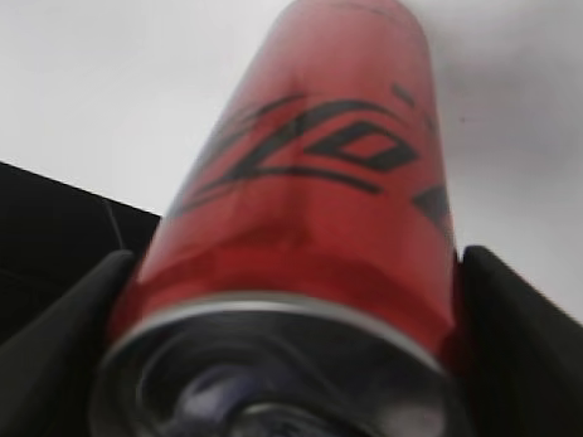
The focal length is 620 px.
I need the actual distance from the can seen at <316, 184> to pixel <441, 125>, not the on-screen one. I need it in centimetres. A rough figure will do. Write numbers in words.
Thirteen centimetres.
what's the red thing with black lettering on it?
a soda can
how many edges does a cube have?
a cube has 12 edges.
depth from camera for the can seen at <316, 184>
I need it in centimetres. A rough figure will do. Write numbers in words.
Ten centimetres.
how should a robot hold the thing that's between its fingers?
gently around the sides, so it doesn't get crushed
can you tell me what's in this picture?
a close-up, slightly blurry view of a red drink can with black lettering and a silver end, with a white surface and something black behind it and dark gripper fingers at the sides.
